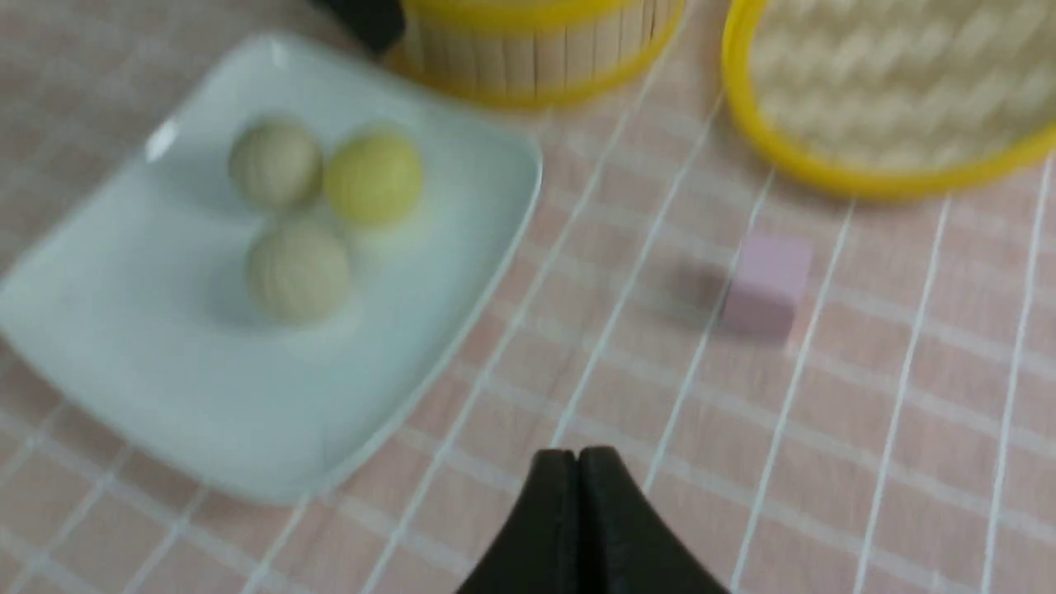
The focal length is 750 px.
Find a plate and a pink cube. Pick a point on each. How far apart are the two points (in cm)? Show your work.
Plate: at (261, 403), depth ≈ 37.8 cm
Pink cube: at (768, 285), depth ≈ 36.6 cm
Offset in the image plane ≈ 25.8 cm
Depth offset = 37.8 − 36.6 = 1.2 cm
Total distance = √(offset in the image plane² + depth offset²) = √(25.8² + 1.2²) = 25.8 cm
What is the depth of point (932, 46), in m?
0.467
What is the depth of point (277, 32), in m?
0.536
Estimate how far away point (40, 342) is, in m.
0.400
